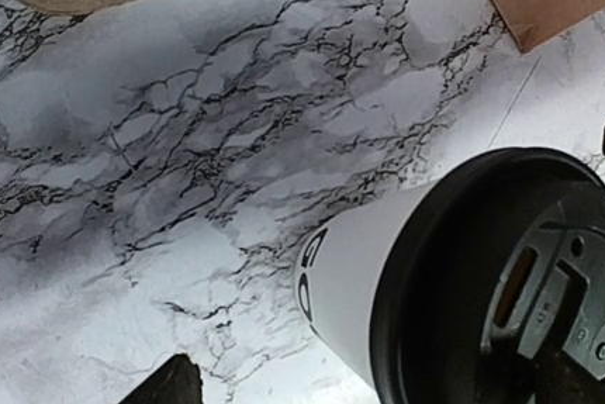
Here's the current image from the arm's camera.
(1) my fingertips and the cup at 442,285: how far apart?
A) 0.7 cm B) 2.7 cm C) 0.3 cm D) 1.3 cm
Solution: B
